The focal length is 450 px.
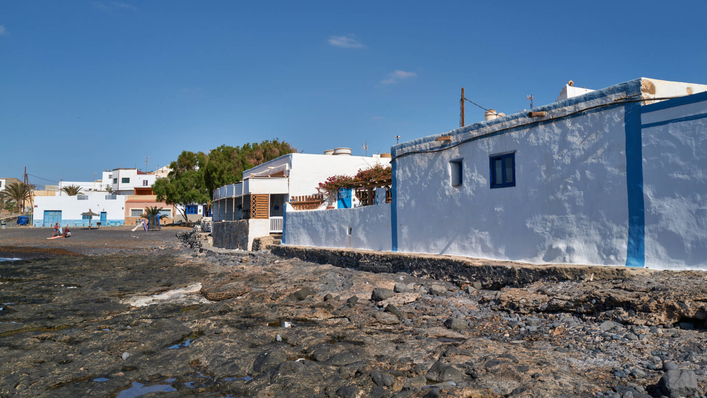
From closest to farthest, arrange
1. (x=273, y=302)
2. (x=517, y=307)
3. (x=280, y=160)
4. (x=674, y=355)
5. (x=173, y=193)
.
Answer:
(x=674, y=355)
(x=517, y=307)
(x=273, y=302)
(x=280, y=160)
(x=173, y=193)

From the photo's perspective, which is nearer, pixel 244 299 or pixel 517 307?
pixel 517 307

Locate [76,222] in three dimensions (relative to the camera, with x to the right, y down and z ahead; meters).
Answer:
(-35.43, 3.03, 57.06)

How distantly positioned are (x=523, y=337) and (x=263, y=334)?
13.8ft

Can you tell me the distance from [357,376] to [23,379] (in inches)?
168

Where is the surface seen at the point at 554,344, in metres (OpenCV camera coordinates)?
(2.88, 2.08, 6.40)

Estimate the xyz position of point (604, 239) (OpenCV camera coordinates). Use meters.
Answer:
(4.60, 0.74, 8.19)

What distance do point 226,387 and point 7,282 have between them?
13.1 m

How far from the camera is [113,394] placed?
17.4 feet

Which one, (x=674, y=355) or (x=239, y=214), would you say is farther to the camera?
(x=239, y=214)

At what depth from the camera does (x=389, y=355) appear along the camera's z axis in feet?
20.6

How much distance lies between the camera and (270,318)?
8953 mm

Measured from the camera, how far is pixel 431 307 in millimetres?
8883

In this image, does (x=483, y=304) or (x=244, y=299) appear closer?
(x=483, y=304)

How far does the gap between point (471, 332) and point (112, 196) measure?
203ft

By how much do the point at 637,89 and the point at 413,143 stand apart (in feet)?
19.8

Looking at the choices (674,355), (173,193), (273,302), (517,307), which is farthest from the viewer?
(173,193)

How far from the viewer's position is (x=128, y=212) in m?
60.9

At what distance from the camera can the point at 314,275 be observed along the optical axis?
13.3 meters

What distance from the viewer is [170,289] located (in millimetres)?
12836

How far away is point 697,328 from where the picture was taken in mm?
5977

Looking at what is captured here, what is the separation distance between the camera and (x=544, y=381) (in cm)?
507

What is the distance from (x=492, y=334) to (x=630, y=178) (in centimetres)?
372
